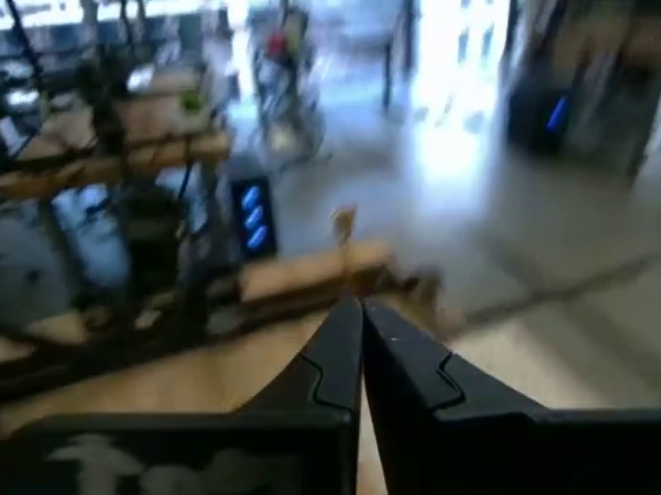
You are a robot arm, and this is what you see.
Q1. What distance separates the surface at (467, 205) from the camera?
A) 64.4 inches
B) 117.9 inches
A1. B

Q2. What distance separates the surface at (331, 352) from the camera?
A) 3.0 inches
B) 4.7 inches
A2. A

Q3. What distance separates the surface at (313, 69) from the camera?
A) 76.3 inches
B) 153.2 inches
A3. B

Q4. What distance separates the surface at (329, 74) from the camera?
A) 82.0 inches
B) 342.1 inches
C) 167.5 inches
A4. C

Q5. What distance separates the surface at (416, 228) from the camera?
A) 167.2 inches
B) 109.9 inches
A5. B

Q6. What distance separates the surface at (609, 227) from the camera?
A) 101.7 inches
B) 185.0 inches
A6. A

